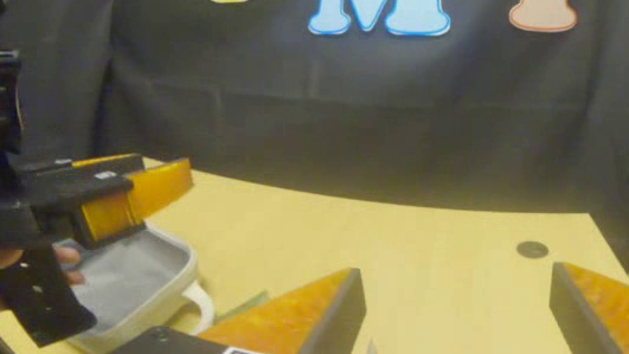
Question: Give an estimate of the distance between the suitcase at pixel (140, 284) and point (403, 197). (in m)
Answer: Around 0.603 m, point to point.

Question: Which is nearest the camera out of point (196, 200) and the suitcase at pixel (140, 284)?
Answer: The suitcase at pixel (140, 284), by the look of it.

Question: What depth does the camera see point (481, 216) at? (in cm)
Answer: It's roughly 68.0 cm from the lens.

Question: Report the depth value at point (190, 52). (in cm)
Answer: I'd say 95.9 cm.

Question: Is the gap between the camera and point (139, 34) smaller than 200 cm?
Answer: yes

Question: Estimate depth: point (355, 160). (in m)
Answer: Roughly 0.877 m from the viewpoint.

